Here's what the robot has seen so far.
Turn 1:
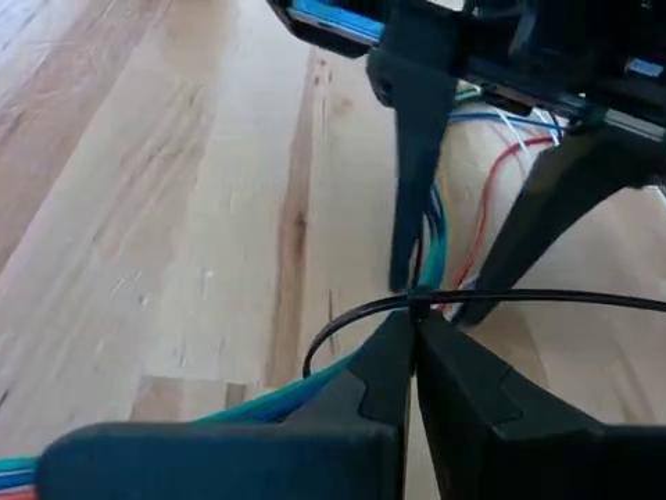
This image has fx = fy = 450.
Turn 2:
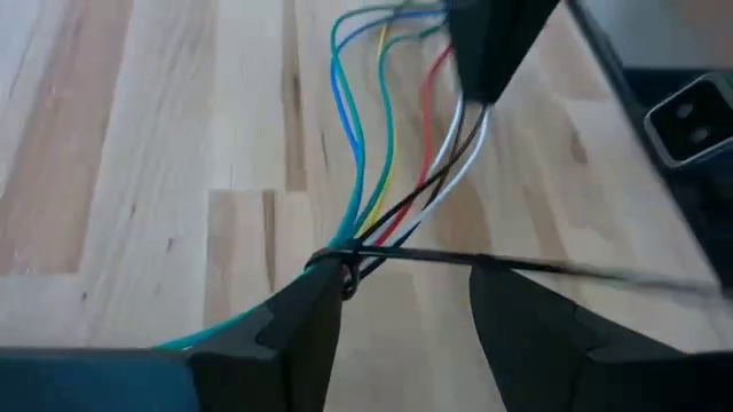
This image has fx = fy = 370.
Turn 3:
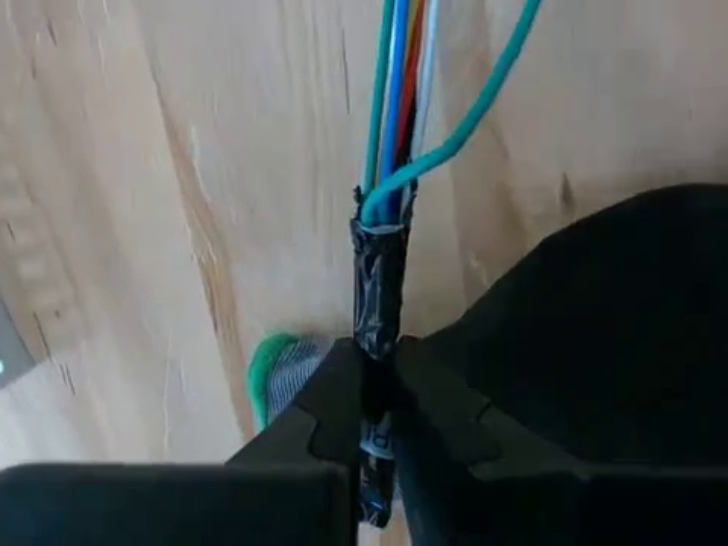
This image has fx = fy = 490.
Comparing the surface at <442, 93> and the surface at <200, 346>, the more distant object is the surface at <200, 346>.
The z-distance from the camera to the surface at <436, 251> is 157 mm.
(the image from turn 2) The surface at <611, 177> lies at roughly 234 mm from the camera.
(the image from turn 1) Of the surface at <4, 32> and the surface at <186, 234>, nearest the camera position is the surface at <186, 234>.
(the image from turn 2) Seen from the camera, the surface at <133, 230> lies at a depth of 150 mm.
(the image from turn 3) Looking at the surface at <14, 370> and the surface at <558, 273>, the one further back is the surface at <14, 370>.
